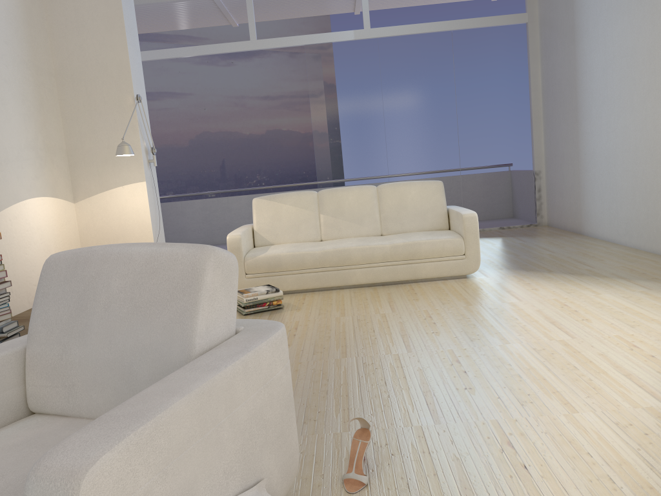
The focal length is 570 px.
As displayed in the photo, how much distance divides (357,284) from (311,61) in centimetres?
404

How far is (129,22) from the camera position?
536 cm

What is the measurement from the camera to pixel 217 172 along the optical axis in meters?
12.9

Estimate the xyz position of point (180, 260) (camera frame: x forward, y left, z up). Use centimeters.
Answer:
(160, 42, -4)

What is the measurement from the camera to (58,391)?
1.66 metres

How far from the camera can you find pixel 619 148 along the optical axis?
18.8 feet

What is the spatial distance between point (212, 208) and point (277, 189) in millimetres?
4896

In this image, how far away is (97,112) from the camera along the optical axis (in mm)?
5342

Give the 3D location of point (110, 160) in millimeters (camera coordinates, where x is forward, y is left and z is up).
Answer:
(5401, 2074, 825)

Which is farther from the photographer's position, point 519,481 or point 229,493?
point 519,481

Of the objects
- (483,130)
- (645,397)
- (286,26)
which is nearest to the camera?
(645,397)

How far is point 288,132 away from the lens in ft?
46.2

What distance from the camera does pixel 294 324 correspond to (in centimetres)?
395

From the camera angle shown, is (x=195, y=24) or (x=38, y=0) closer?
(x=38, y=0)

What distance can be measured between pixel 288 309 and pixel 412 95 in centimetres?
449

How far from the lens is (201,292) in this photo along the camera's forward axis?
1.55m

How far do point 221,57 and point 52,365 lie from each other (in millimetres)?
12208

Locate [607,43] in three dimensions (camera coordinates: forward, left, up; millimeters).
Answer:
(5800, -2803, 2070)

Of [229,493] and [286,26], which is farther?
[286,26]

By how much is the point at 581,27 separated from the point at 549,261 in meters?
2.87

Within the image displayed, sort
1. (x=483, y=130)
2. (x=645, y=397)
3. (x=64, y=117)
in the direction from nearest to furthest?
(x=645, y=397)
(x=64, y=117)
(x=483, y=130)

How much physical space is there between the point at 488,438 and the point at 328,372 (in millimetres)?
1025

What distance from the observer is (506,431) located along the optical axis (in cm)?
214
